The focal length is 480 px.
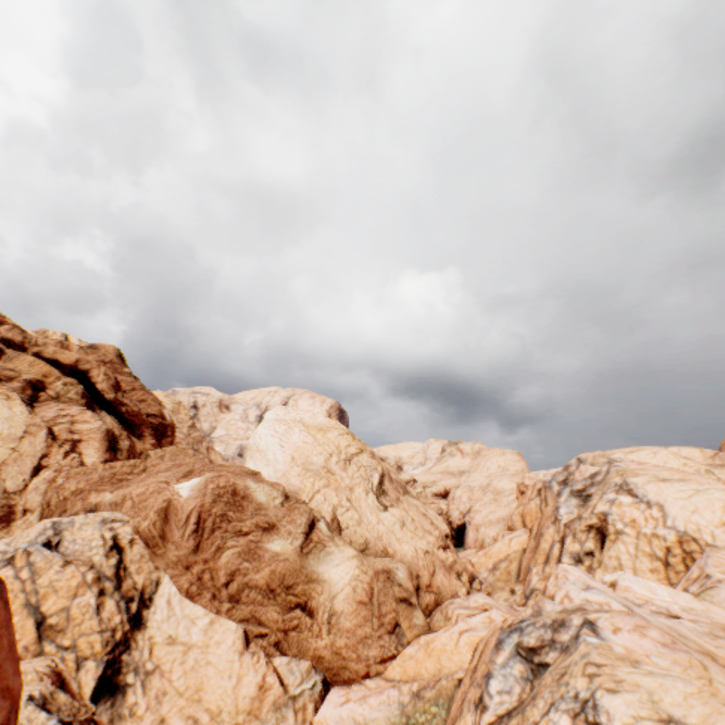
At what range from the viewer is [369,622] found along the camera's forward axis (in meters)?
27.3

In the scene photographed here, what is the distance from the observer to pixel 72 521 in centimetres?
2586

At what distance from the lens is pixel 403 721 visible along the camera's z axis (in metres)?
21.7

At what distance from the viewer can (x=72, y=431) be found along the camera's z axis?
37401mm

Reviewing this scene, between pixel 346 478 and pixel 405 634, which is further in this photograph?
pixel 346 478

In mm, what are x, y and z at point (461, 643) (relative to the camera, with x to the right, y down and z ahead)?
(5602, 15953, 25622)

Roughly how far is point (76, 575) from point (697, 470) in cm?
5305

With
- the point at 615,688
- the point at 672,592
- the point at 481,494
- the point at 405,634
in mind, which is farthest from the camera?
the point at 481,494

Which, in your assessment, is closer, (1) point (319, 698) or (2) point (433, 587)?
(1) point (319, 698)

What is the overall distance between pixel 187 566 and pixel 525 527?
4444 centimetres

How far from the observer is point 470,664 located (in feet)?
68.3

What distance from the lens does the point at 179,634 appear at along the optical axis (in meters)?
24.3

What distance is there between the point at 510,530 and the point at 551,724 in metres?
51.7

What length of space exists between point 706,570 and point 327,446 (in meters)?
26.5

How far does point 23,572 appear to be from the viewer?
22984mm

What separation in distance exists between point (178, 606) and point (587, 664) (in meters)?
21.3

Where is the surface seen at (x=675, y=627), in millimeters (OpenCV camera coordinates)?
(12491, 10659, 17980)

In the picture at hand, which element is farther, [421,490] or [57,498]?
[421,490]

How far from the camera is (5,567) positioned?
75.4 feet

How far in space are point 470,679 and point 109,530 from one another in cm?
2006

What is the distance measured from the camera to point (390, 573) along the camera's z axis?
30.6m

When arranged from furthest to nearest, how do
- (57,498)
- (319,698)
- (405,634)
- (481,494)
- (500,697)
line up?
(481,494) → (57,498) → (405,634) → (319,698) → (500,697)

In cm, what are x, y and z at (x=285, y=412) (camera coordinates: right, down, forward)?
(-783, 546, 4905)
